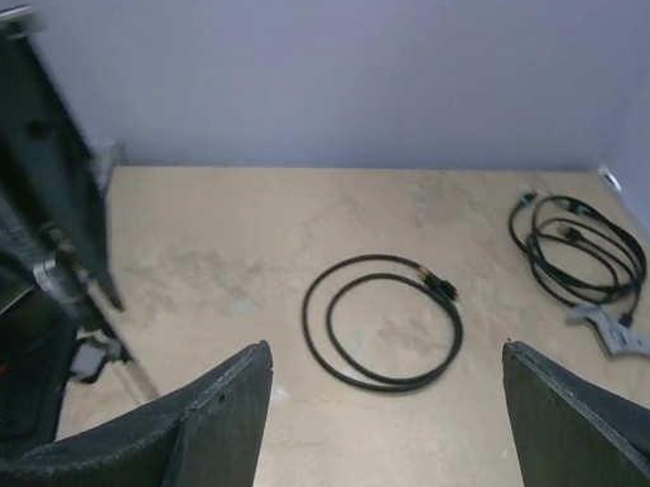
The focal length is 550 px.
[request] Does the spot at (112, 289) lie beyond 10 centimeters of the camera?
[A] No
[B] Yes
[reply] [B]
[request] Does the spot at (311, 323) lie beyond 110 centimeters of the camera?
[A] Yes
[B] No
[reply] [B]
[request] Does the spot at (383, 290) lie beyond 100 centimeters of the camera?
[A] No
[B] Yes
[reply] [A]
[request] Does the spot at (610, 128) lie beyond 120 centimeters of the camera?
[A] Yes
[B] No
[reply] [B]
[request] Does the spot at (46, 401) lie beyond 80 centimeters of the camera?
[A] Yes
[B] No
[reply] [B]
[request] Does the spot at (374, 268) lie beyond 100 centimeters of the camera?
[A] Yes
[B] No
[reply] [B]
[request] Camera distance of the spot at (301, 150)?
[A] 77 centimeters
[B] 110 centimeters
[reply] [A]
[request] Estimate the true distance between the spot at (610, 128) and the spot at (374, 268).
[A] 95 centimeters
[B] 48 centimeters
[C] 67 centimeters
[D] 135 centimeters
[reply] [B]
